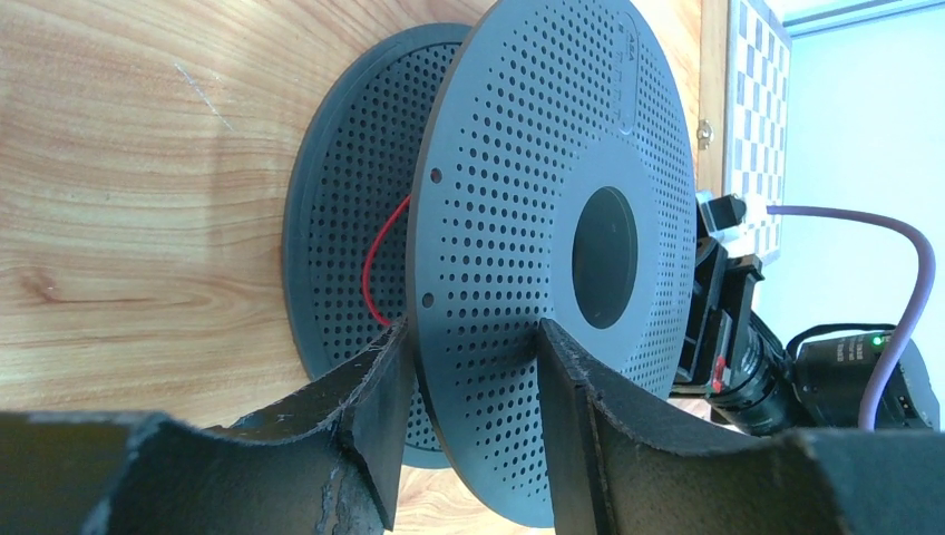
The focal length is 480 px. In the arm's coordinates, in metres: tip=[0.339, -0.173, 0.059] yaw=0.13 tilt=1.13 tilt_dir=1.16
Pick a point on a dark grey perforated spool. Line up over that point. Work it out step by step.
Dark grey perforated spool: pixel (556, 138)
Spot straight below the gripper: (476, 328)
Offset right in the picture ≈ 0.019 m
Offset up in the picture ≈ 0.060 m
Picture right, in the arm's axes = (cos(yaw), sin(yaw)) = (cos(0.13), sin(0.13)) = (0.992, 0.130)
Picture up, in the arm's axes = (-sin(yaw), cos(yaw)) = (-0.130, 0.992)
Move = offset right × picture right + offset up × picture up = 0.019 × (0.992, 0.130) + 0.060 × (-0.130, 0.992) = (0.011, 0.062) m
Goal = tip + move = (0.339, -0.173) + (0.011, 0.062) = (0.350, -0.111) m
Length of the move = √(0.011² + 0.062²) = 0.063 m
Lined up to begin with (within 0.02 m)? 0.063 ≥ 0.02, so no
